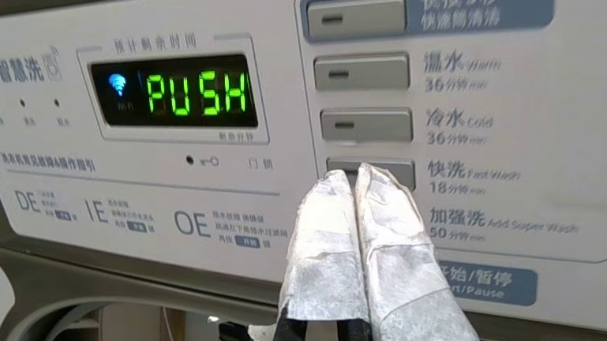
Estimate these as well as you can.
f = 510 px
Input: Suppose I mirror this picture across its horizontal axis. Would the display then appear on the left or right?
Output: left
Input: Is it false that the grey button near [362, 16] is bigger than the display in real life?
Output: yes
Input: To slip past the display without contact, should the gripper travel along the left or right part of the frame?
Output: right
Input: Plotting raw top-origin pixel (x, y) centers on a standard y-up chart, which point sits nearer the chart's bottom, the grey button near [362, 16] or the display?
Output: the grey button
